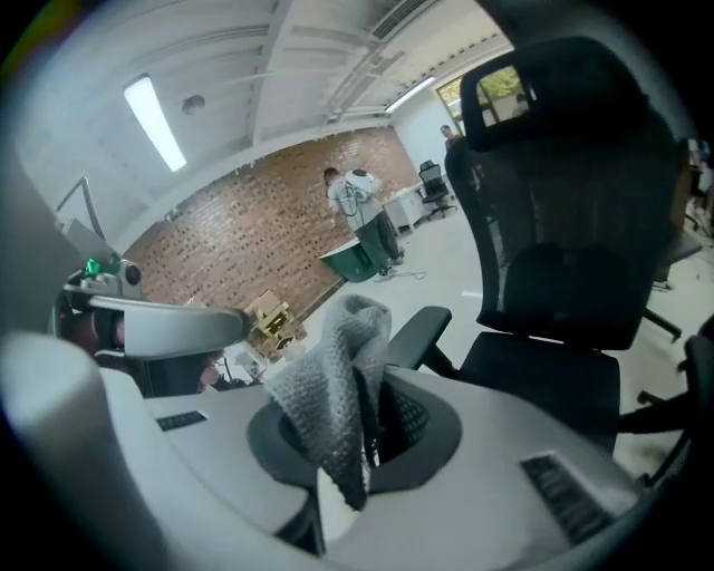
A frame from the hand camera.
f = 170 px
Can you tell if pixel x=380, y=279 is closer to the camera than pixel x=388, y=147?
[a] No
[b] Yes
b
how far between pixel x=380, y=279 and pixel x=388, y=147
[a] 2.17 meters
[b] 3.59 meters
b
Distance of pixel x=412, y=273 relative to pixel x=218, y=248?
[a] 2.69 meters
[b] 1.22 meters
a
